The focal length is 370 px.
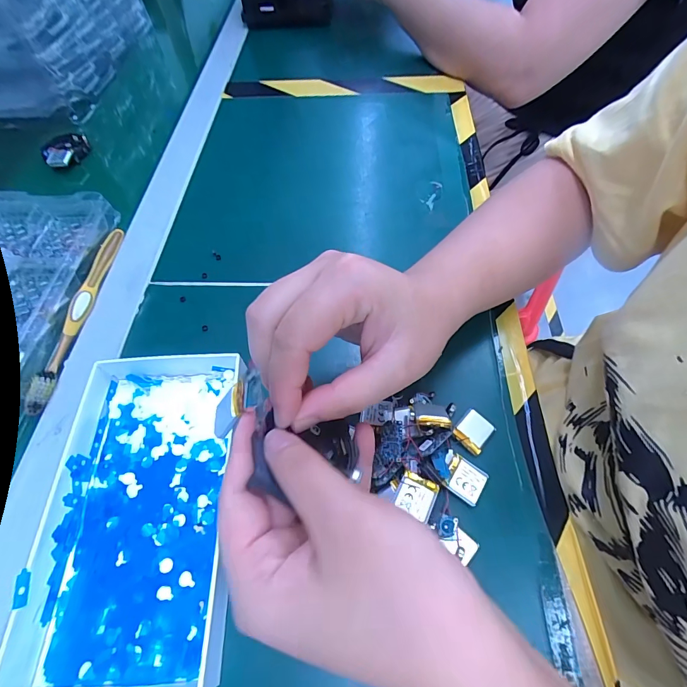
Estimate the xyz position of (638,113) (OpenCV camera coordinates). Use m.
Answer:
(0.175, -0.136, 0.222)

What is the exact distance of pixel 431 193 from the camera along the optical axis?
0.36 m

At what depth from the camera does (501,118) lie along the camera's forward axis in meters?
0.61

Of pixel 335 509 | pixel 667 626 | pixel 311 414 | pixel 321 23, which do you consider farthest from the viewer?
pixel 321 23

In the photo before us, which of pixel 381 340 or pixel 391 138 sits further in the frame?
pixel 391 138

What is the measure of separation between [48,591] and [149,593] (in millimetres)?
53

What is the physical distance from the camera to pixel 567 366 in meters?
0.38

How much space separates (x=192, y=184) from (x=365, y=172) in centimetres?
18.8

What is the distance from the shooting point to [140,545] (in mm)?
215

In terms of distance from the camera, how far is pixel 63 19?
44.1 centimetres

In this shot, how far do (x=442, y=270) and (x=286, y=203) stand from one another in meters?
0.21

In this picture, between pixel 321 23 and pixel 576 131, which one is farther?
pixel 321 23

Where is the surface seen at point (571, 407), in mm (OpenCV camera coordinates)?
(187, 52, 307)

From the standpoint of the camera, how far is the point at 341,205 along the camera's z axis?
369 millimetres

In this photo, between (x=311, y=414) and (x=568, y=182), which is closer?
(x=311, y=414)

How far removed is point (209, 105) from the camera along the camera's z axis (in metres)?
0.49

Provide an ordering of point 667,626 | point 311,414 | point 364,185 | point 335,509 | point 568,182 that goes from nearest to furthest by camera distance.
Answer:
1. point 335,509
2. point 311,414
3. point 667,626
4. point 568,182
5. point 364,185

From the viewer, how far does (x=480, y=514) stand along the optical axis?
21.8cm

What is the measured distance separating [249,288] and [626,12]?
483mm

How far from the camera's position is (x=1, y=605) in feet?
0.67

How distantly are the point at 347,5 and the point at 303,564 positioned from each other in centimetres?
70.9

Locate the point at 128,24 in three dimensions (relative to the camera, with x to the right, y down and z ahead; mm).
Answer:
(-328, -486, 571)

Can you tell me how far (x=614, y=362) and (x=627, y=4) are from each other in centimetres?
40.8
